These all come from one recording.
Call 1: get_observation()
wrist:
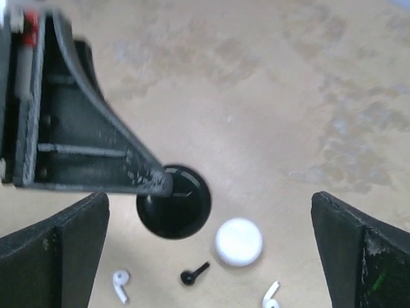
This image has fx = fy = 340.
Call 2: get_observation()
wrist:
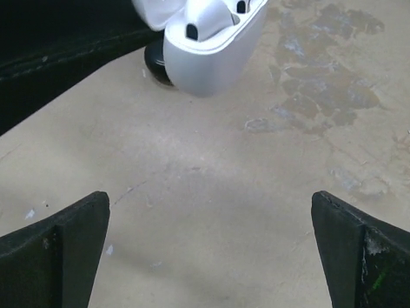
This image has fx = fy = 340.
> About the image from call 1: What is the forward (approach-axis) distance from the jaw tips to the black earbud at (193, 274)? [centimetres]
4.7 cm
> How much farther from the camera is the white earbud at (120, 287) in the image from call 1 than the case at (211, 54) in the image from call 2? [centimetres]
24.9 cm
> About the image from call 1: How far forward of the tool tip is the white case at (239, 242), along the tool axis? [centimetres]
7.3 cm
